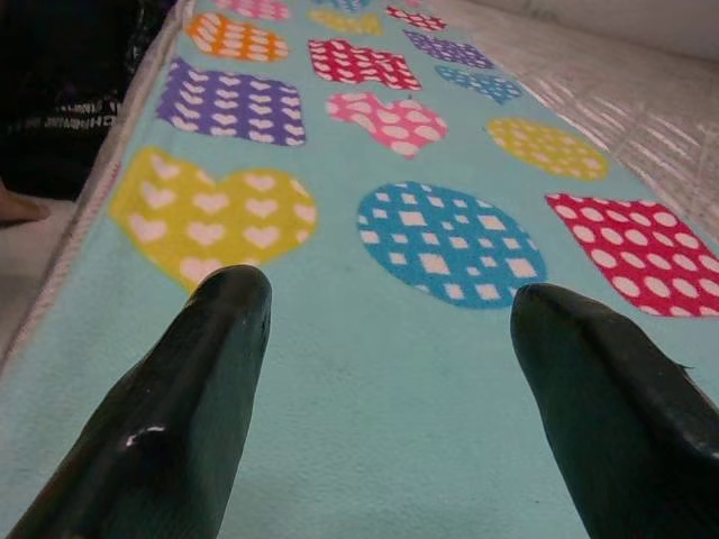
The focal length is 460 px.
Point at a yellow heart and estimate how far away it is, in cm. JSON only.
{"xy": [196, 225], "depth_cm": 25.8}
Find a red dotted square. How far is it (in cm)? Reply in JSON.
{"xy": [340, 62], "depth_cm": 54.6}
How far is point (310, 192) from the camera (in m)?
0.314
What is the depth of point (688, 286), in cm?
34.3
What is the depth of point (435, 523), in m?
0.165
